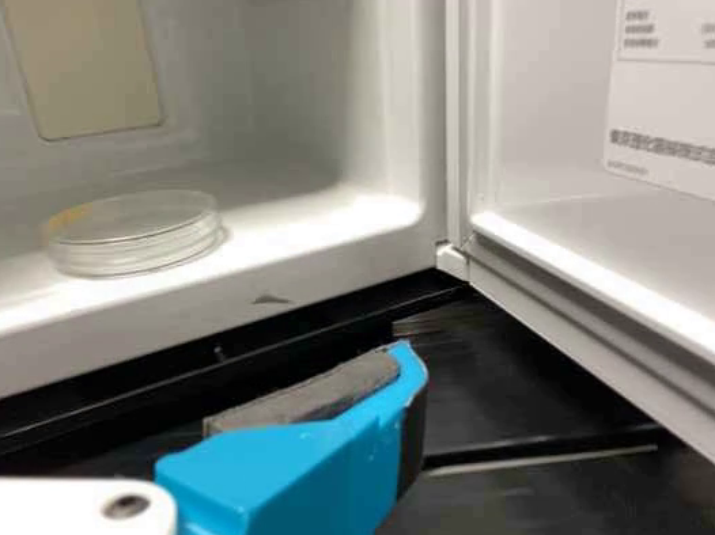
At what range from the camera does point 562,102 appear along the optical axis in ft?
0.88

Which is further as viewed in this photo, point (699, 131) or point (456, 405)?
point (456, 405)

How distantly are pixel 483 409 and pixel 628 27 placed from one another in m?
0.20

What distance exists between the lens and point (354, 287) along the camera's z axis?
37.6cm

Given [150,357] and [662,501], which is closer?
[662,501]

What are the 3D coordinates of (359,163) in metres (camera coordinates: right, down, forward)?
(0.001, -0.077, 0.453)

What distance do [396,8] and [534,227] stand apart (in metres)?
0.15

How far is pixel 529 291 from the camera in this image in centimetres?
32.0

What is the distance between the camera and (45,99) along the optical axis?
0.52 meters

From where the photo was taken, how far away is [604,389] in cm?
34.0

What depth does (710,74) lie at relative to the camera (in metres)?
0.19

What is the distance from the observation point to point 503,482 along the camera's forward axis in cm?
27.9

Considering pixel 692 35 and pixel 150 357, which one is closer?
pixel 692 35

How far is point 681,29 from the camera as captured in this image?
0.20 meters

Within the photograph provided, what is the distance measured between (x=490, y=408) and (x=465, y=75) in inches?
7.05

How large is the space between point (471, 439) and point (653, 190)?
0.15 m

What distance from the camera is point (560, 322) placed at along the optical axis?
0.987ft

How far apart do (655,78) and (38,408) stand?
31.6 cm

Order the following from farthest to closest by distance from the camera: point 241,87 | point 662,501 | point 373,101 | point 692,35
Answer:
point 241,87, point 373,101, point 662,501, point 692,35

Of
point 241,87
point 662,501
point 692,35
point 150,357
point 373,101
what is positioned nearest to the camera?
point 692,35

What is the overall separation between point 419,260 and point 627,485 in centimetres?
17.9

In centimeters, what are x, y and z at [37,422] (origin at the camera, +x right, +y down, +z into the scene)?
(-16.4, 8.0, 30.6)

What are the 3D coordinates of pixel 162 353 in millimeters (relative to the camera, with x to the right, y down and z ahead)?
(-108, 48, 333)
